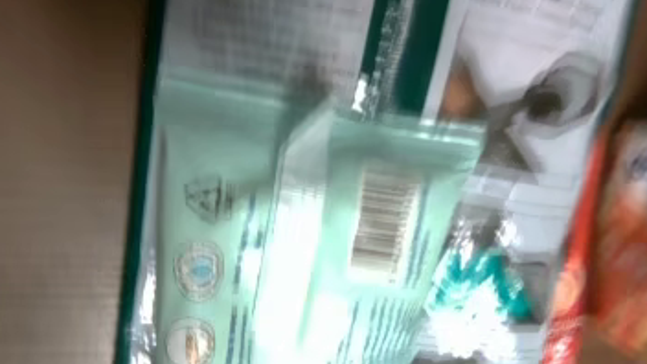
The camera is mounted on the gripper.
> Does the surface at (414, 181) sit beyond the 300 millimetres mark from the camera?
no
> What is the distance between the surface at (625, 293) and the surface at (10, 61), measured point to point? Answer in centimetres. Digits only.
18.9
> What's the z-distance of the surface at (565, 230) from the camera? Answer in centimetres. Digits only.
17.8
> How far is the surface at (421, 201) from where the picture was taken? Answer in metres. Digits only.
0.152
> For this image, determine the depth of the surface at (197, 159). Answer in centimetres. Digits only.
13.9
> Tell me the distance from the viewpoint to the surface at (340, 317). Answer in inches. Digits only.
5.9
